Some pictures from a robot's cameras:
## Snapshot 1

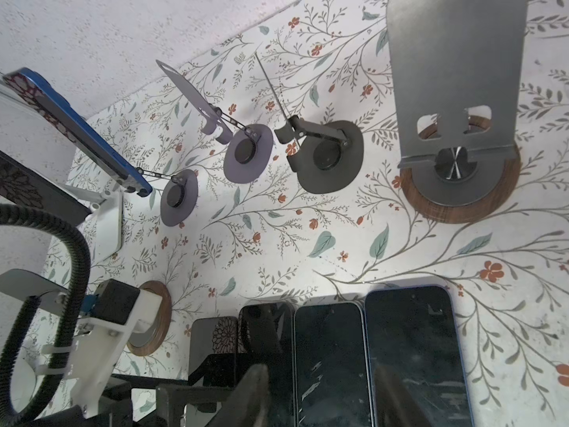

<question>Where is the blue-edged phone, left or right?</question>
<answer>Left.</answer>
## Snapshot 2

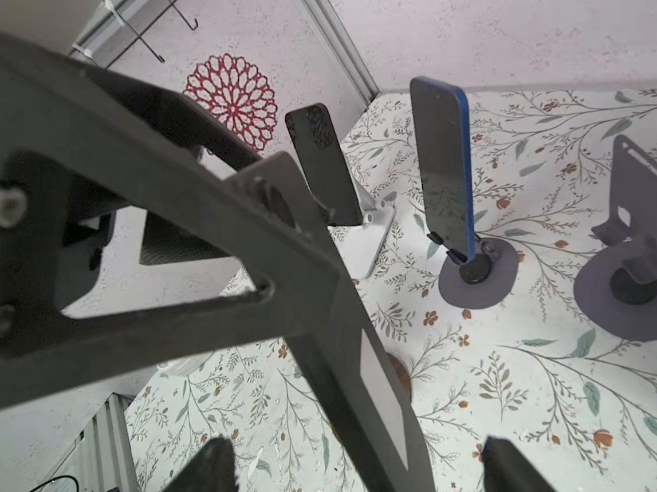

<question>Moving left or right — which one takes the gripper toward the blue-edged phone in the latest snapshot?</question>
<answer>Right.</answer>
